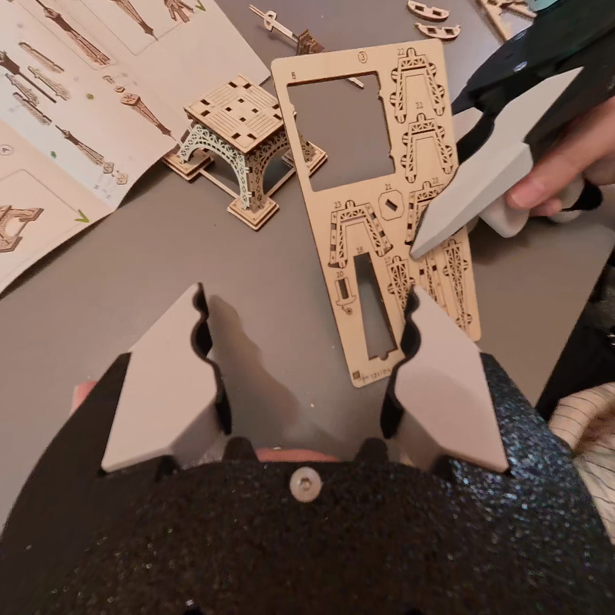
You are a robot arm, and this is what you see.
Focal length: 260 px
> How far from the camera would you say the point at x=453, y=211 is? Spell it out.
Thirteen centimetres
> For this image, determine the depth of the wooden parts sheet near x=346, y=213. Spell it out.
Thirteen centimetres
> Please report the distance between the lens and the grey table near x=166, y=282. Spell it out.
Sixteen centimetres
> Which sits further from the lens, the point at x=455, y=274 or the point at x=176, y=110?
The point at x=176, y=110
> Which of the point at x=518, y=359 and the point at x=8, y=360 is the camera farther from?
The point at x=518, y=359
> How far are the wooden parts sheet near x=346, y=213 and the grey table near x=166, y=282 from each other? Spell it out.
Eleven centimetres
> Which sits in front relative to the camera, the point at x=548, y=76 or the point at x=4, y=165?
The point at x=548, y=76
> how far is the point at x=176, y=110 from the point at x=548, y=76 in real life
Spell it out.
Twenty-two centimetres
